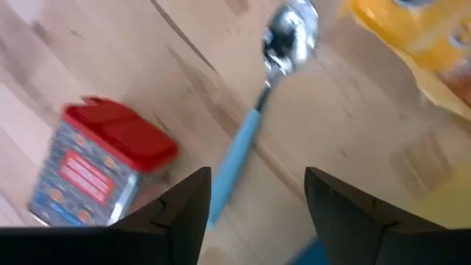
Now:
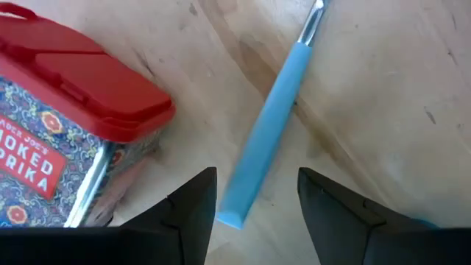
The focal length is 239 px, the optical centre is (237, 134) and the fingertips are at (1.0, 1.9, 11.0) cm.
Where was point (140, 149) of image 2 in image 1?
[156, 176]
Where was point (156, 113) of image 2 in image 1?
[167, 154]
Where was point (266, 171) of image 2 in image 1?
[233, 186]
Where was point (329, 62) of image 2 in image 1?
[274, 121]
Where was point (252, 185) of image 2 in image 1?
[224, 194]
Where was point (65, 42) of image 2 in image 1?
[117, 114]
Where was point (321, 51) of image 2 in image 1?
[268, 114]
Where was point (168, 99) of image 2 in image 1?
[174, 144]
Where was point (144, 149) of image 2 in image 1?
[159, 177]
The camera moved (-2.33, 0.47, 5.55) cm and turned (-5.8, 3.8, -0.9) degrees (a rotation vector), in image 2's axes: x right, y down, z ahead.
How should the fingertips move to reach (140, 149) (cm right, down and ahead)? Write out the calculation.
In image 1: (156, 176)
Lens distortion: small
With the camera's turn undone = (156, 176) rotated by (5.8, -3.8, 0.9) degrees = (139, 151)
Parallax in y = 151 - 149 = 2 px, too small to triangulate
Depth by eye ≈ 9.1 cm
Right of the camera = (x - centre x) * depth / focal length = (140 - 237) * 9.1 / 239 = -3.7 cm
Down from the camera = (y - centre y) * depth / focal length = (149 - 134) * 9.1 / 239 = 0.6 cm
Offset = (right, down, depth) - fingertips = (-3.7, 0.6, 9.1) - (1.0, 1.9, 11.0) = (-4.7, -1.3, -1.9) cm
If I closed now, would that point be between the fingertips? no
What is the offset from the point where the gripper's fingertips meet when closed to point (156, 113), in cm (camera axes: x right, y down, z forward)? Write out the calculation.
In image 1: (167, 154)
Lens distortion: small
With the camera's turn undone = (167, 154) rotated by (5.8, -3.8, 0.9) degrees = (150, 129)
Parallax in y = 129 - 113 = 16 px
Pixels from centre = 129 - 134 = -5 px
Depth = (focal length * move down - pixels from centre * move ahead) / parallax = (239 * 0.47 - (-5) * 5.55) / 16 = (112.33 - (-27.75)) / 16 = 140.08 / 16 = 8.8 cm
Right of the camera = (x - centre x) * depth / focal length = (156 - 237) * 8.8 / 239 = -3.0 cm
Down from the camera = (y - centre y) * depth / focal length = (113 - 134) * 8.8 / 239 = -0.8 cm
Offset = (right, down, depth) - fingertips = (-3.0, -0.8, 8.8) - (1.0, 1.9, 11.0) = (-4.0, -2.7, -2.2) cm
If I closed now, would that point be between the fingertips? no
